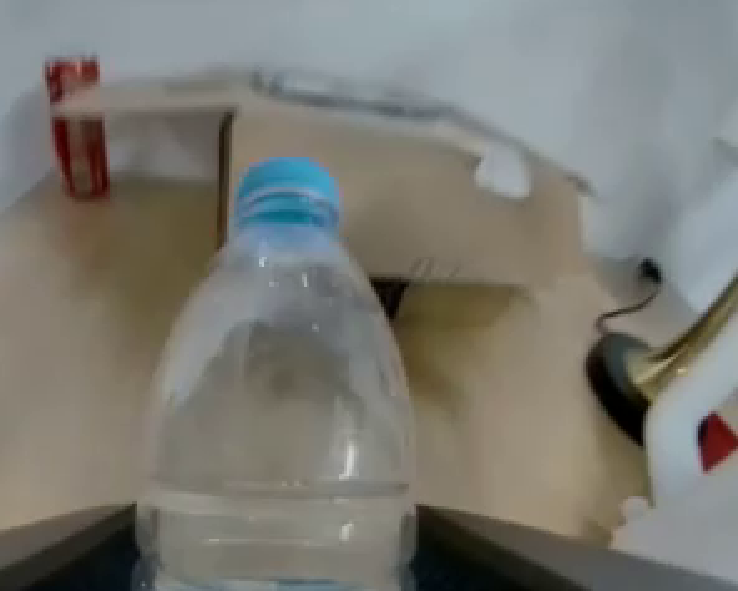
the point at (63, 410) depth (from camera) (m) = 0.166
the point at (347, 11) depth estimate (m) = 0.342
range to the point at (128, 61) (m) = 0.315
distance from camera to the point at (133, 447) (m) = 0.166
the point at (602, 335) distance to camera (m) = 0.392
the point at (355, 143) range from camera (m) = 0.198
